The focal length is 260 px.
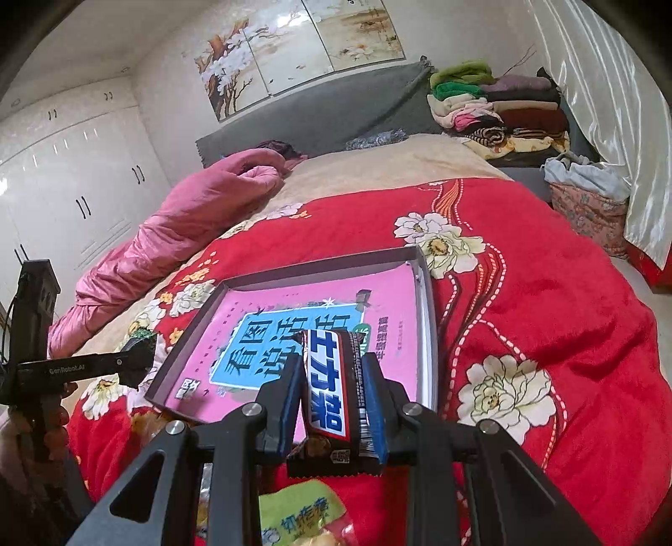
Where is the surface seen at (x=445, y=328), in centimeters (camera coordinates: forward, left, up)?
(21.4, -10.0, -3.1)

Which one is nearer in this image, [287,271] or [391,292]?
[391,292]

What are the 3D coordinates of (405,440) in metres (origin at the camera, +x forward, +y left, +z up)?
(0.065, -0.021, -0.043)

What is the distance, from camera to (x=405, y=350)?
0.711 ft

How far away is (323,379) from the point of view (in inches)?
4.23

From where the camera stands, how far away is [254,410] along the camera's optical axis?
74 millimetres

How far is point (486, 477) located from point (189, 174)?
309.4 centimetres

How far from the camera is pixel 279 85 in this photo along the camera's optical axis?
1.687 metres

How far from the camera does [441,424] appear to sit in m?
0.066

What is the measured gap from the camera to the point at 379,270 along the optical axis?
1.025 ft

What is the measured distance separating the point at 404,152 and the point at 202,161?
2043 mm

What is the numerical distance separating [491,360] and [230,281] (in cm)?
36.9

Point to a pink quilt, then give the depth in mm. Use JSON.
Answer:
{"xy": [168, 235], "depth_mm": 698}

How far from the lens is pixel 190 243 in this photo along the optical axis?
746 mm

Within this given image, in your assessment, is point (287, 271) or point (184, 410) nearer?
point (184, 410)

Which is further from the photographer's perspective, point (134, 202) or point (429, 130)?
point (134, 202)

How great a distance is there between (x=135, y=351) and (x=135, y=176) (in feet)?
9.642

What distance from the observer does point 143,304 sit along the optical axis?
0.602m
